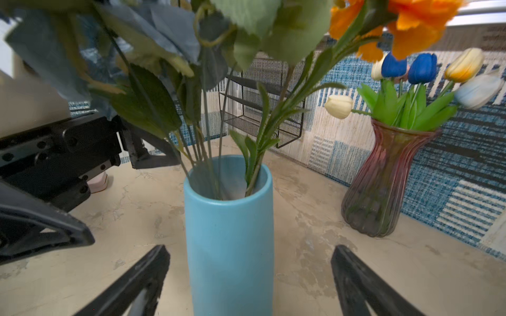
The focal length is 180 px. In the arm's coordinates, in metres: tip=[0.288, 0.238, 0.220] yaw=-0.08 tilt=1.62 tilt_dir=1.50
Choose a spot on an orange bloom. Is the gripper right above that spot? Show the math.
Orange bloom: at (417, 30)
Where the gripper would land: below the picture
Error right in the picture ~ 0.095 m
Error up in the picture ~ 0.058 m
Picture right, in the arm's axes = (cos(yaw), sin(yaw)) = (cos(-0.08), sin(-0.08)) = (0.997, -0.080)
Picture up, in the arm's axes = (-sin(yaw), cos(yaw)) = (0.080, 0.997)
Move = error right * picture right + error up * picture up = 0.095 * (0.997, -0.080) + 0.058 * (0.080, 0.997) = (0.099, 0.050) m
New position = tip + move = (0.288, 0.238) + (0.099, 0.050) = (0.387, 0.288) m
Length of the move = sqrt(0.099**2 + 0.050**2) = 0.111 m
Lined up (within 0.02 m)? 0.111 >= 0.02, so no
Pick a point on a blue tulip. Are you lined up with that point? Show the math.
Blue tulip: at (422, 73)
Where the gripper would land: below the picture
Error right in the picture ~ 0.278 m
Error up in the picture ~ 0.247 m
Picture right, in the arm's axes = (cos(yaw), sin(yaw)) = (cos(-0.08), sin(-0.08)) = (0.997, -0.080)
Picture up, in the arm's axes = (-sin(yaw), cos(yaw)) = (0.080, 0.997)
Move = error right * picture right + error up * picture up = 0.278 * (0.997, -0.080) + 0.247 * (0.080, 0.997) = (0.297, 0.224) m
New position = tip + move = (0.288, 0.238) + (0.297, 0.224) = (0.585, 0.462) m
Length of the move = sqrt(0.297**2 + 0.224**2) = 0.372 m
Lined up (within 0.02 m)? 0.372 >= 0.02, so no
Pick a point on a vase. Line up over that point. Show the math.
Vase: at (371, 204)
Where the gripper would land: below the picture
Error right in the picture ~ 0.248 m
Error up in the picture ~ 0.215 m
Picture right, in the arm's axes = (cos(yaw), sin(yaw)) = (cos(-0.08), sin(-0.08)) = (0.997, -0.080)
Picture up, in the arm's axes = (-sin(yaw), cos(yaw)) = (0.080, 0.997)
Move = error right * picture right + error up * picture up = 0.248 * (0.997, -0.080) + 0.215 * (0.080, 0.997) = (0.264, 0.195) m
New position = tip + move = (0.288, 0.238) + (0.264, 0.195) = (0.552, 0.433) m
Length of the move = sqrt(0.264**2 + 0.195**2) = 0.328 m
Already lined up (within 0.02 m)? 0.328 >= 0.02, so no
